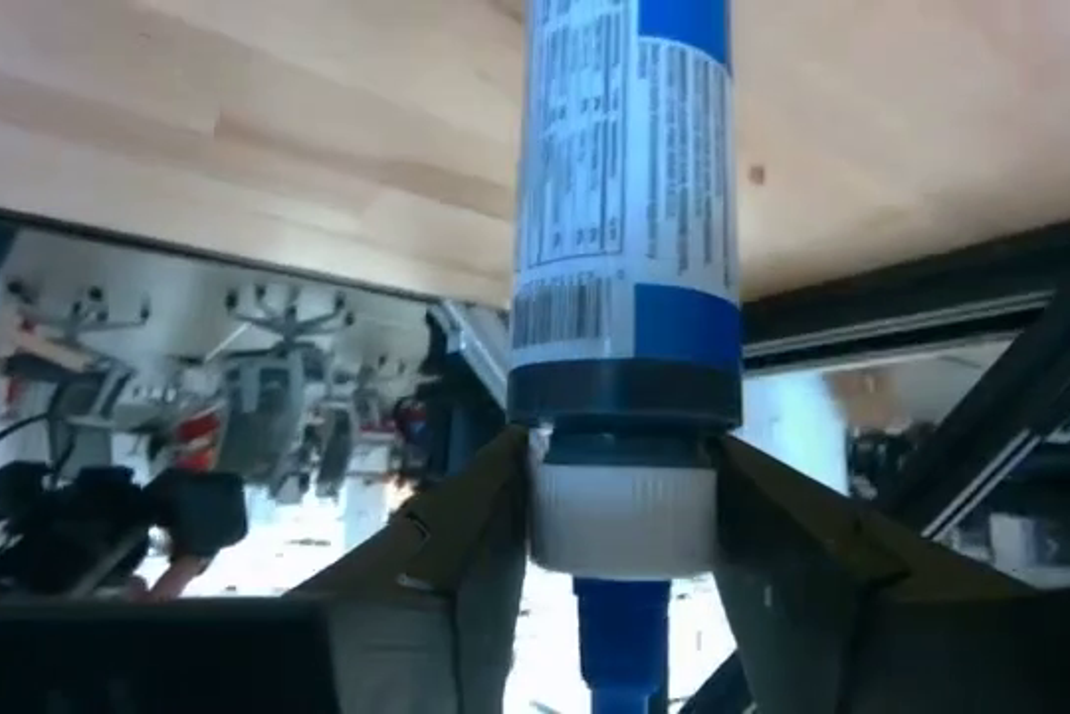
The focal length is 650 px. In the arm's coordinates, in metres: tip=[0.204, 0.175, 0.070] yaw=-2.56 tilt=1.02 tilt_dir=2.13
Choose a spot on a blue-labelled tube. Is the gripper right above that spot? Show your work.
Blue-labelled tube: pixel (627, 179)
Going straight down, the gripper lands at: (636, 85)
Error right in the image ≈ -0.004 m
Error up in the image ≈ 0.027 m, after correcting for the viewing angle (in raw pixels, the point is below the landing spot)
Image right, in the arm's axes = (cos(yaw), sin(yaw)) = (cos(-2.56), sin(-2.56)) = (-0.836, -0.549)
Image up, in the arm's axes = (-sin(yaw), cos(yaw)) = (0.549, -0.836)
Move = error right × image right + error up × image up = -0.004 × (-0.836, -0.549) + 0.027 × (0.549, -0.836) = (0.018, -0.020) m
Goal = tip + move = (0.204, 0.175) + (0.018, -0.020) = (0.222, 0.155) m
Distance to move = √(0.018² + (-0.020)²) = 0.027 m
Lined up (within 0.02 m)? 0.027 ≥ 0.02, so no
